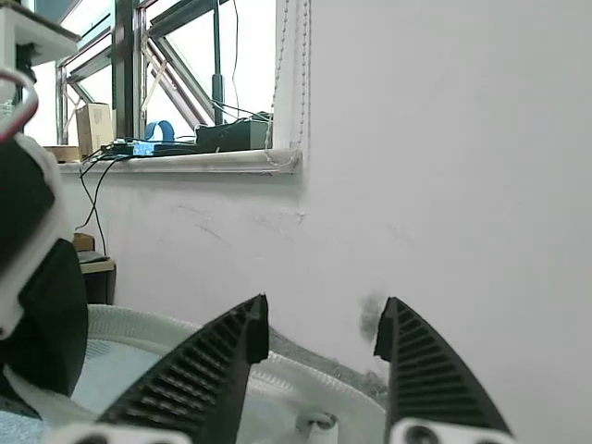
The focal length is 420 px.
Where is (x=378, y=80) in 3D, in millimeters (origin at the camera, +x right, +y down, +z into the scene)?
(83, -160, 471)

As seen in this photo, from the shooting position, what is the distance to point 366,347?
509 millimetres

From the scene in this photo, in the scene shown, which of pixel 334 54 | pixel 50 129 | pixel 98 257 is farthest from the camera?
pixel 50 129

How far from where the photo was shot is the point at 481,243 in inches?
15.69

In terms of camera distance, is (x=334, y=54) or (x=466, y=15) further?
(x=334, y=54)

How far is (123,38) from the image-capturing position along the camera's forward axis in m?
1.073

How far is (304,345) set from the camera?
1.937 ft

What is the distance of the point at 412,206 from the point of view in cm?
45.1

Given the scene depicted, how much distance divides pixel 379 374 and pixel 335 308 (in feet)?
0.316

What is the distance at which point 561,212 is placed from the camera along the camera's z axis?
0.349 m

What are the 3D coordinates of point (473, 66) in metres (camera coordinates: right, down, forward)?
(0.159, -0.148, 0.396)

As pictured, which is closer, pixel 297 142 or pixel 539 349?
pixel 539 349

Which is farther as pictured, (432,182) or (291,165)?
(291,165)

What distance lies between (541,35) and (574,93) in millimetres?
59

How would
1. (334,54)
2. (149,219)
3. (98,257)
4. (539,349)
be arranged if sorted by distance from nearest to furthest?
(539,349) → (334,54) → (149,219) → (98,257)

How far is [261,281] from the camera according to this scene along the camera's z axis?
2.148 feet

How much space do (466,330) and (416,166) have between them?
175 mm

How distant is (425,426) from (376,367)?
0.453m

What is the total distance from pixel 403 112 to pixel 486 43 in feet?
0.327

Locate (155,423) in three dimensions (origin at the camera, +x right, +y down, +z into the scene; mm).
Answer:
(-27, 37, 77)

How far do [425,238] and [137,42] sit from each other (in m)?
0.976

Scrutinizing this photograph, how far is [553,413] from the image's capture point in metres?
0.358

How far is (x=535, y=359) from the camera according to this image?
0.368 metres
